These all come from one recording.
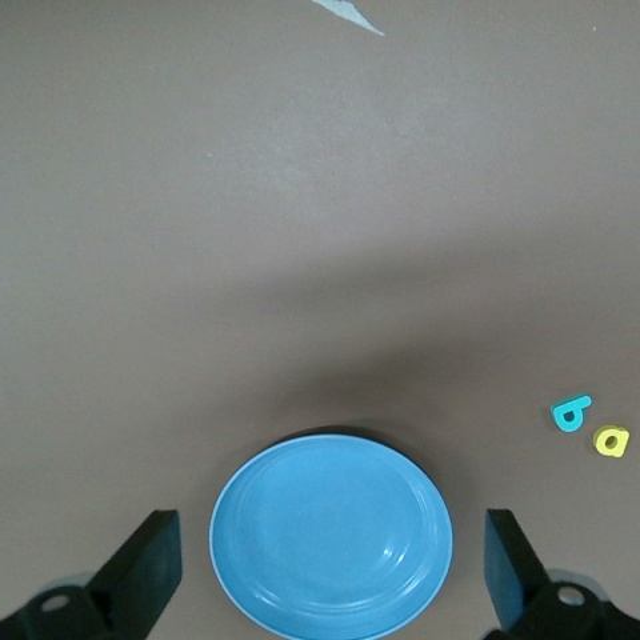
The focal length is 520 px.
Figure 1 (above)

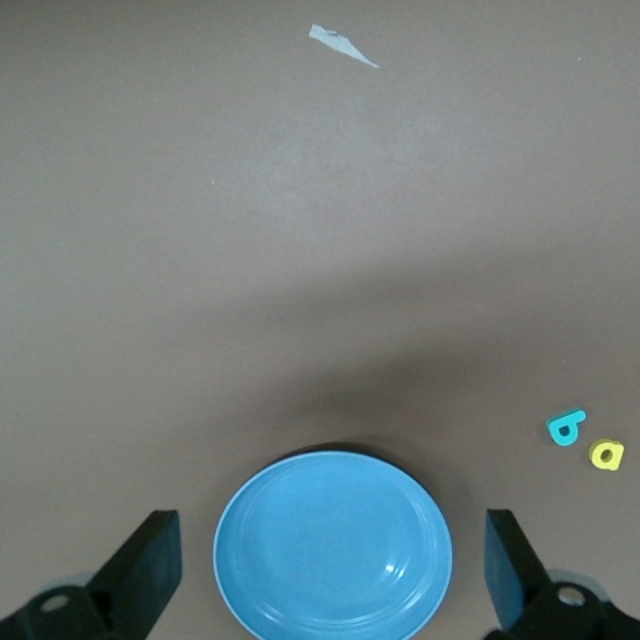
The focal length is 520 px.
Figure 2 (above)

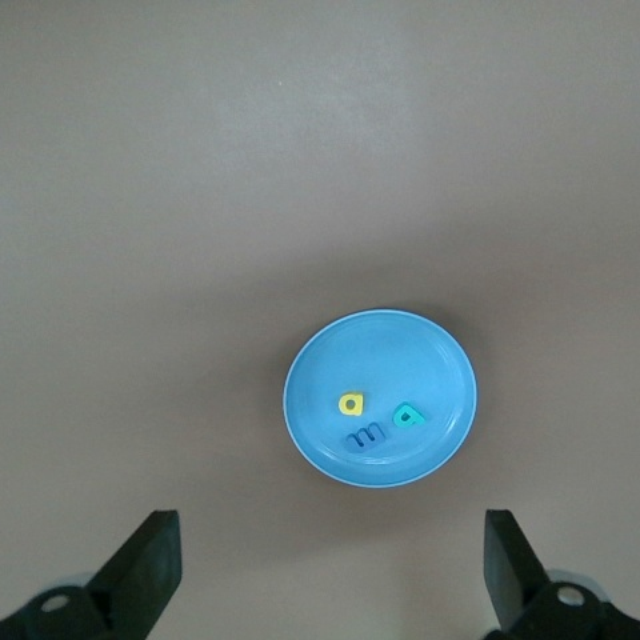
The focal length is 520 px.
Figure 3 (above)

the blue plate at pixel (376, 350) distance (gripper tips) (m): 0.371
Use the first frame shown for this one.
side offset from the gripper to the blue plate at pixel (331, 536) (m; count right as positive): -0.020
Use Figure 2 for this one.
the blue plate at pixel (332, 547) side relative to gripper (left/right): left
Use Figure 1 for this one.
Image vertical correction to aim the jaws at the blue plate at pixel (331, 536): down
